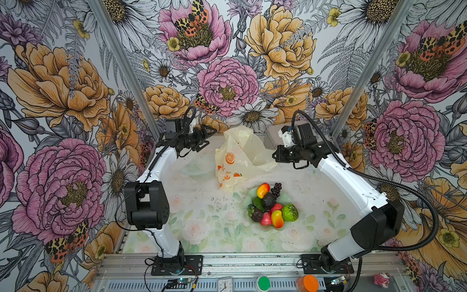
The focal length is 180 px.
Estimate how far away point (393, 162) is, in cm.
81.4
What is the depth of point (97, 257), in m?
0.74
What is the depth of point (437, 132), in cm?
63.3
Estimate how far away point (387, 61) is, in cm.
84.5
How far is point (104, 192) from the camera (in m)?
0.78
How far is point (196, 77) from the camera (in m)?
0.99
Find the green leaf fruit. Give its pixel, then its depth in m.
(258, 202), 0.864 m
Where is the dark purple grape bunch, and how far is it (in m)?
(275, 190), 0.905 m
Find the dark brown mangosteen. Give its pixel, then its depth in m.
(257, 215), 0.808 m
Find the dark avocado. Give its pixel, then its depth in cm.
(269, 199), 83.0 cm
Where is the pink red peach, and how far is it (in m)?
(266, 220), 0.814 m
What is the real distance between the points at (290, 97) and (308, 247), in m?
0.78
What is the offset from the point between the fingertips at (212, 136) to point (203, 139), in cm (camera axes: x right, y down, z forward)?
-2.4, 2.0, -9.6
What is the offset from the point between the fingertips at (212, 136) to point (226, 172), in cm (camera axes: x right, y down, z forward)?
6.5, 17.0, 1.5
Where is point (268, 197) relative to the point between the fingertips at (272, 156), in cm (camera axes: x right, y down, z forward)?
-1.4, 18.7, 1.7
